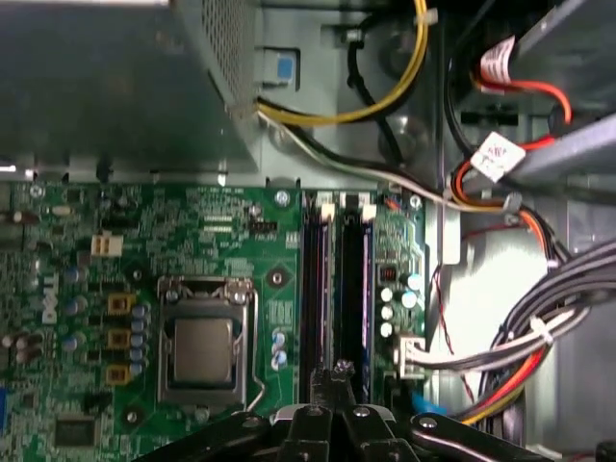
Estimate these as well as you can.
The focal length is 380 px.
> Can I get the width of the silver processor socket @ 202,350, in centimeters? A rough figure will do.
5cm
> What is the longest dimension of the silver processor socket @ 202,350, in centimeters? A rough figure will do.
7cm
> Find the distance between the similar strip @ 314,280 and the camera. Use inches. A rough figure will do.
8in
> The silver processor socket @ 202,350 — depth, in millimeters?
198mm
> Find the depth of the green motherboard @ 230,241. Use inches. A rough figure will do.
8in
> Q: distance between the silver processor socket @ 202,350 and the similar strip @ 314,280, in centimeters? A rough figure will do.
7cm
